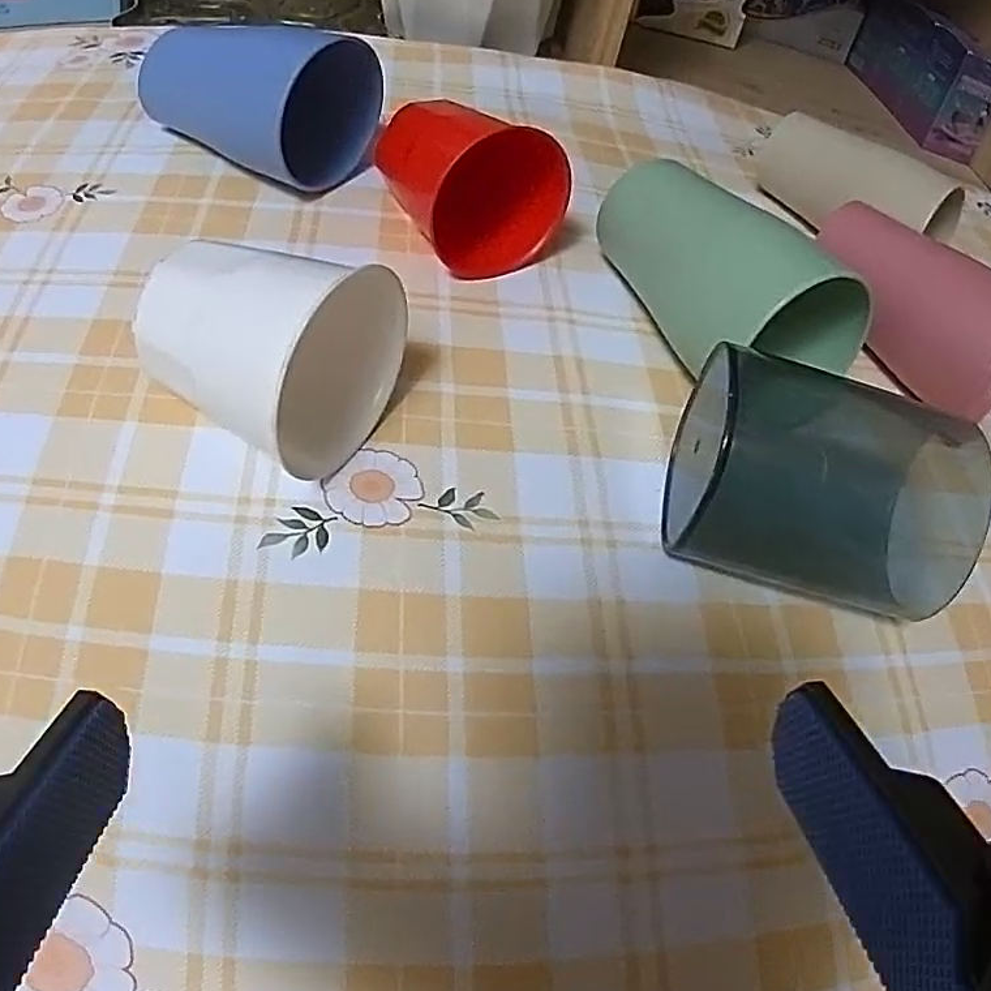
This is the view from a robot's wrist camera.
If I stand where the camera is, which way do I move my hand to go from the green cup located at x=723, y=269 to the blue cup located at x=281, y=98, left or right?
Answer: left
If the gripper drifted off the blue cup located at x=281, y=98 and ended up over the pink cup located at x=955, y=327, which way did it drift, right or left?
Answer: right
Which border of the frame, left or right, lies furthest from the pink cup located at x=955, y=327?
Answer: left
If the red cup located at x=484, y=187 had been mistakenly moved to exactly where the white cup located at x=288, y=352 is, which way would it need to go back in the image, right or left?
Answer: right
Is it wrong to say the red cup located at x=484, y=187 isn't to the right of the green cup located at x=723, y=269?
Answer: no
